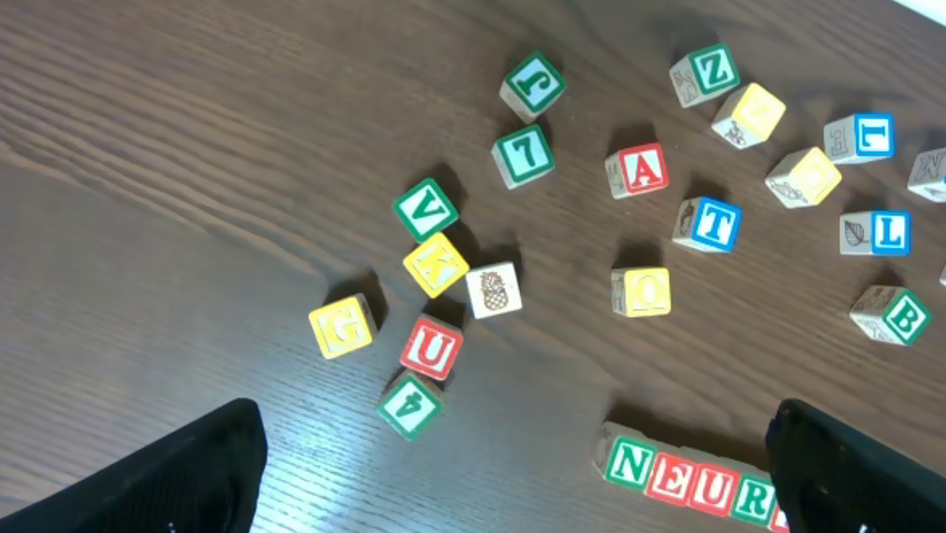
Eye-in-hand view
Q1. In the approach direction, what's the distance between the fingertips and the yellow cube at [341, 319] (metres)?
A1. 0.190 metres.

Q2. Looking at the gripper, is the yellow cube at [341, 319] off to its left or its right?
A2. Left.

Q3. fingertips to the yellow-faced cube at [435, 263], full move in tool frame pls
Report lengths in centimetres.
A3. Left 4.7 centimetres; down 7.9 centimetres; forward 21.3 centimetres.

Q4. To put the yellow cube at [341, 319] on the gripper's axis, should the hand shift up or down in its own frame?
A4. Down.

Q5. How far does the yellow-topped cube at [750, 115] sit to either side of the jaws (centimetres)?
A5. Right 16.0 centimetres.

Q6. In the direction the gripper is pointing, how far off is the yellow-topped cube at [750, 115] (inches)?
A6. 11.1 inches.

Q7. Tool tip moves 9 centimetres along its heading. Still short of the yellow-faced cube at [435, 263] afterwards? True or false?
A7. True.

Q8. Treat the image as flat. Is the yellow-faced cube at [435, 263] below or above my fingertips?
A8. Above.

